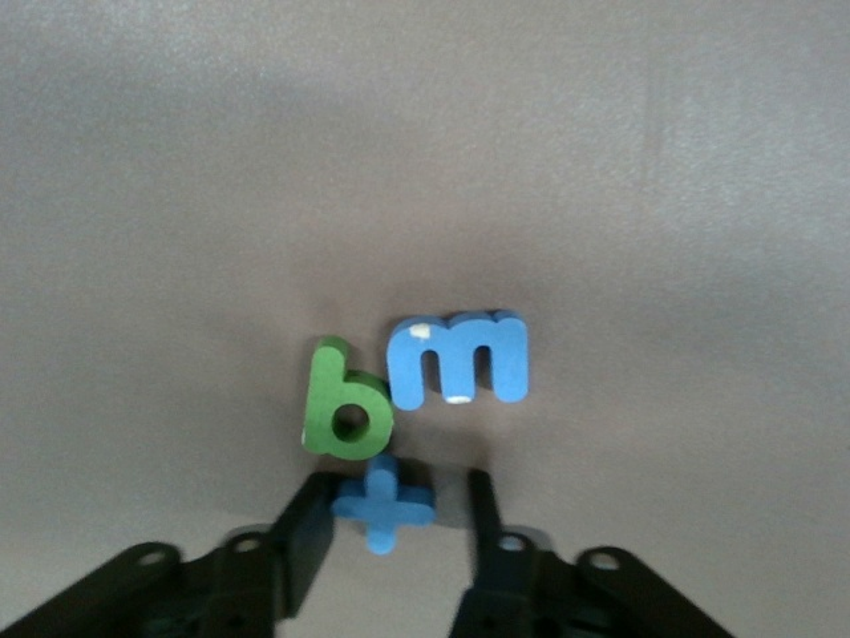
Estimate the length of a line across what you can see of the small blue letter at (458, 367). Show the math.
True size ≈ 2.3 cm
Edge pixels: (454, 316), (461, 402)
Size in pixels = √((461 - 454)² + (402 - 316)²) = 86 px
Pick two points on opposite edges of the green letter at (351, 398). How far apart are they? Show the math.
True size ≈ 2.2 cm
Edge pixels: (309, 393), (390, 404)
Size in pixels = √((390 - 309)² + (404 - 393)²) = 82 px
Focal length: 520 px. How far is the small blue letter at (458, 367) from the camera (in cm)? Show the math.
Distance from the camera = focal length × true size / size in pixels = 520 × 2.3 / 86 = 13.9 cm
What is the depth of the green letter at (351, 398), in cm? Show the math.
Distance from the camera = focal length × true size / size in pixels = 520 × 2.2 / 82 = 14.0 cm
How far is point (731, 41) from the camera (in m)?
0.116
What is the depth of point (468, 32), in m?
0.115
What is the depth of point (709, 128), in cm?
12.2
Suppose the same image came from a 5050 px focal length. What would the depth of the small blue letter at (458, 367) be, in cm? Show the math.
Distance from the camera = focal length × true size / size in pixels = 5050 × 2.3 / 86 = 135.1 cm
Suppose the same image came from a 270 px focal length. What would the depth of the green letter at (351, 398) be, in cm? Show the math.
Distance from the camera = focal length × true size / size in pixels = 270 × 2.2 / 82 = 7.2 cm
